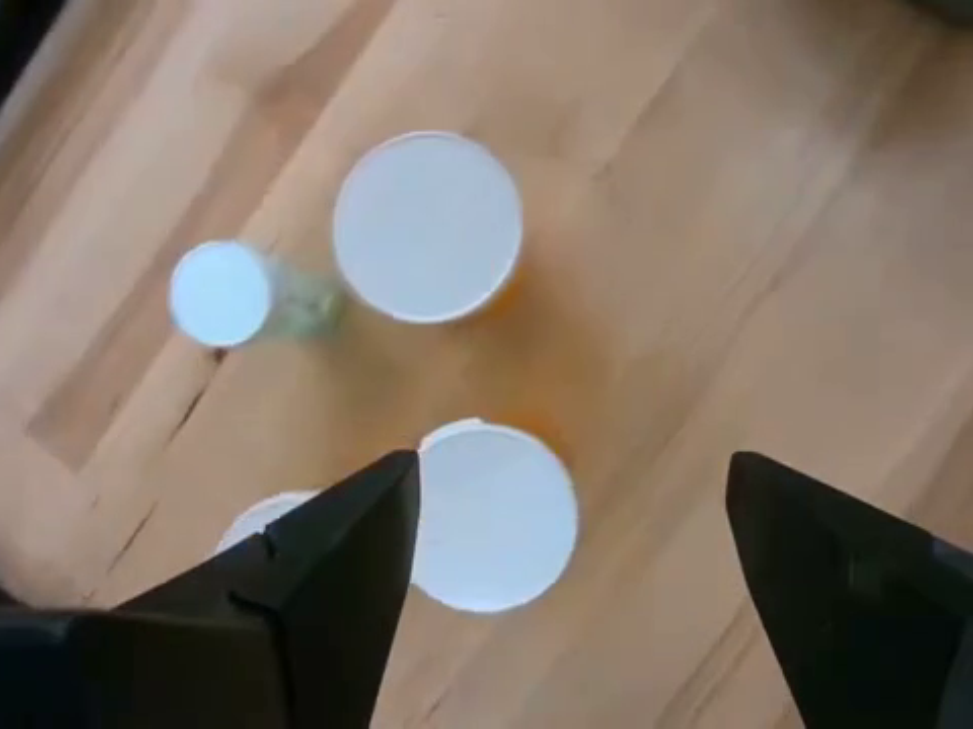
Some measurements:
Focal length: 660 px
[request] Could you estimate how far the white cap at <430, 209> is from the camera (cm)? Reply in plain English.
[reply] That's 15.3 cm.
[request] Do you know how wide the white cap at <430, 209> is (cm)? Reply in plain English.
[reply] About 4.4 cm, judging by the image.
